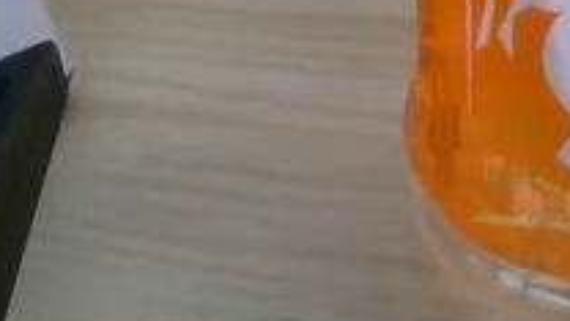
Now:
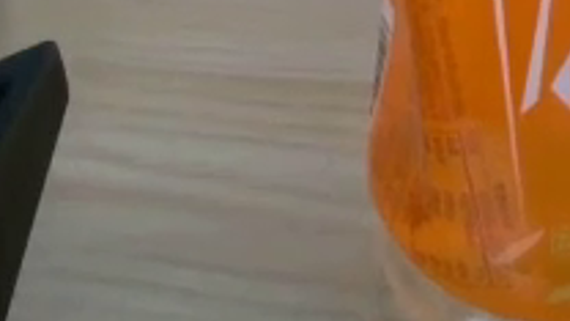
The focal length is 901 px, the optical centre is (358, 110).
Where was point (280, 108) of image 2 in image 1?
[305, 39]
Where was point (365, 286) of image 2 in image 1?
[387, 187]
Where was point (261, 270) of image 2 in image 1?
[294, 175]
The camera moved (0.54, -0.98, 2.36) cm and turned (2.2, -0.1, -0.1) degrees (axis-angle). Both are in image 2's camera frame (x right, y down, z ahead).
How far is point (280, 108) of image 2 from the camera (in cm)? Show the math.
Same point in image 1: (305, 39)
Lens distortion: small
Without the rotation = (305, 39) rotated by (-2.2, 0.1, 0.1) degrees = (307, 74)
Shift in y = 74 - 108 = -34 px
Pixels from centre = 74 - 110 = -36 px
Depth = (focal length * move down - pixels from centre * move ahead) / shift = (901 * (-0.98) - (-36) * 2.36) / (-34) = (-882.98 - (-84.96)) / (-34) = -798.02 / (-34) = 23.5 cm
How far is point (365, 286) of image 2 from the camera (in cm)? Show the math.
Same point in image 1: (387, 187)
Lens distortion: small
Without the rotation = (387, 187) rotated by (-2.2, 0.1, 0.1) degrees = (389, 222)
Shift in y = 222 - 286 = -64 px
Pixels from centre = 222 - 110 = 112 px
Depth = (focal length * move down - pixels from centre * move ahead) / shift = (901 * (-0.98) - 112 * 2.36) / (-64) = (-882.98 - 264.32) / (-64) = -1147.3 / (-64) = 17.9 cm
